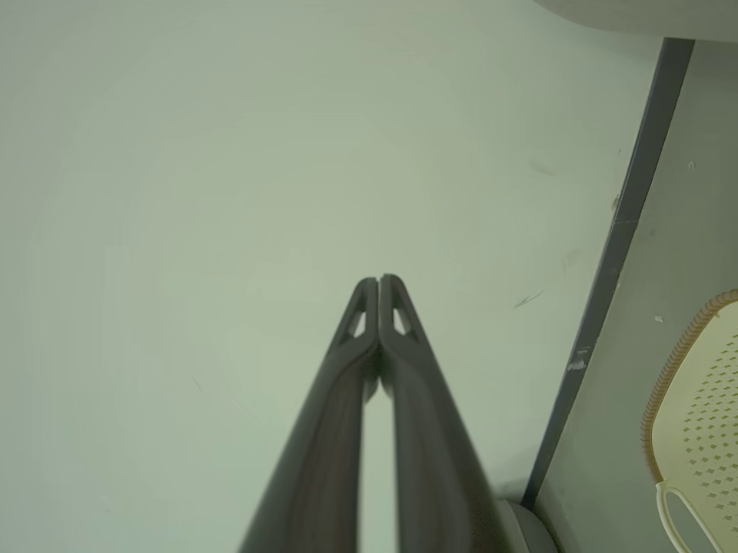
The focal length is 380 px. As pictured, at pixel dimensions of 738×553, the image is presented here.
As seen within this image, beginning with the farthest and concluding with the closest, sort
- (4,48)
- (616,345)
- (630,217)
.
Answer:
(616,345)
(630,217)
(4,48)

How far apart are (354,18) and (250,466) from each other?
3.075 ft

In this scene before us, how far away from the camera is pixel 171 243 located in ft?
1.798

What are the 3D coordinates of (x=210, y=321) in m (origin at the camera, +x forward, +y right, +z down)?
(0.641, -0.269, 0.077)

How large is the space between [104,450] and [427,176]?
0.881m

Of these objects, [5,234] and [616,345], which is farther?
[616,345]

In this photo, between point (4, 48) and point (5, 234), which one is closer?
point (4, 48)

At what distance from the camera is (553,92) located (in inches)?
19.38

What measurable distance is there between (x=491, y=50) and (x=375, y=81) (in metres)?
0.144

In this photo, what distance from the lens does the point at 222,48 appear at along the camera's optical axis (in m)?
0.415

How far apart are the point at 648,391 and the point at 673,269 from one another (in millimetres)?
227

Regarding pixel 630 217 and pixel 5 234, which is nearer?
pixel 5 234

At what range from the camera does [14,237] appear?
1.652 feet

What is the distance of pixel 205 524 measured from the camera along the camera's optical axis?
1.056m

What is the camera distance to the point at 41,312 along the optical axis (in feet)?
1.907

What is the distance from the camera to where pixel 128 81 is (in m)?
0.419

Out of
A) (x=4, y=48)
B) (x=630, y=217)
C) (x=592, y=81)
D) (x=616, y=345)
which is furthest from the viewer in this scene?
(x=616, y=345)

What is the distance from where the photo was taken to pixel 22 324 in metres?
0.589

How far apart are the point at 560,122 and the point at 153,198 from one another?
0.561 meters

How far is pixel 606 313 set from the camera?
2.412 ft

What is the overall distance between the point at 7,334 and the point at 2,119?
14.65 inches

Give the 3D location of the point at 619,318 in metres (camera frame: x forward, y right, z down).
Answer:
(0.703, 0.461, 0.077)

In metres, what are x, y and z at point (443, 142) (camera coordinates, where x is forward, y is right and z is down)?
(0.515, 0.100, -0.180)
